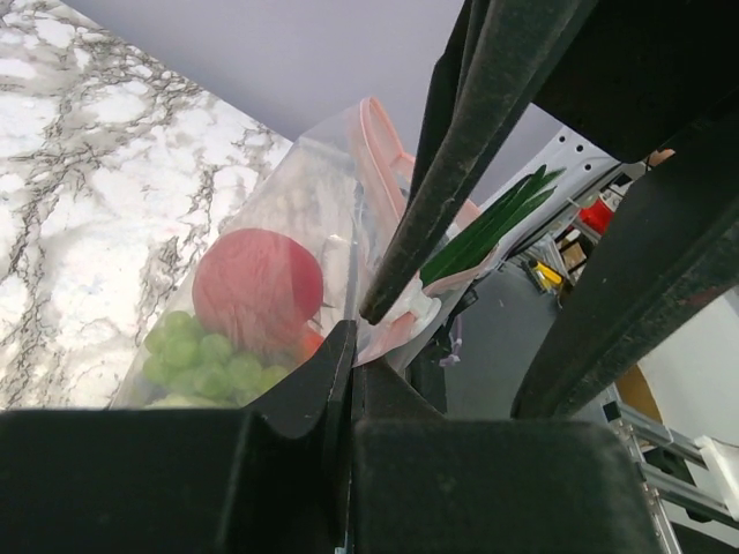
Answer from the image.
<question>Compute the depth of pixel column 66, row 319 in camera coordinates. I need it in centimetres. Return JSON.</question>
<answer>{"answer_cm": 35.6}</answer>
<question>Looking at this photo, what's the depth of pixel column 301, row 109, in centimetres? Return JSON.</question>
<answer>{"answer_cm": 70.2}</answer>
<question>Tell me if pixel column 198, row 118 is beyond 29 cm from the camera. Return JSON.</question>
<answer>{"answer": true}</answer>
<question>Is pixel column 611, row 210 out past 300 cm from the camera? Return JSON.</question>
<answer>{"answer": false}</answer>
<question>Less than 4 cm between the lens and pixel column 516, row 24? Return JSON.</question>
<answer>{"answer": false}</answer>
<question>Along the viewing direction, how far away is pixel column 691, row 61, in centimetres? Return JSON.</question>
<answer>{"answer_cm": 9.5}</answer>
<question>Depth reading at pixel column 607, row 301, in centimetres? Return JSON.</question>
<answer>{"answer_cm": 8.5}</answer>
<question>What is the Euclidean distance between pixel column 198, row 118 and pixel column 66, row 319, in centimetres? Return JSON.</question>
<answer>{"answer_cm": 35.4}</answer>
